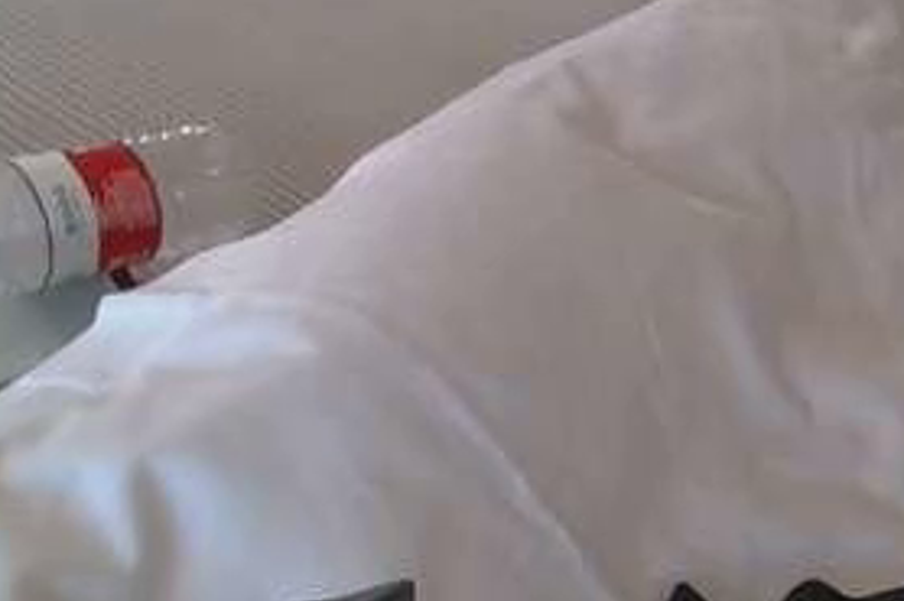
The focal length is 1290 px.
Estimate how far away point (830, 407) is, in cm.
51.2
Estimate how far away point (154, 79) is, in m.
0.808
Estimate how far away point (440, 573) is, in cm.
33.5
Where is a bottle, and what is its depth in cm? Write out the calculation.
Location: (30, 222)
Edge pixels: (6, 162), (37, 292)
Apparent size = √((37 − 6)² + (292 − 162)²) = 134 px
Physical size ≈ 6.0 cm
Depth = focal length × physical size ÷ apparent size = 1290 × 6.0 ÷ 134 = 57.8 cm
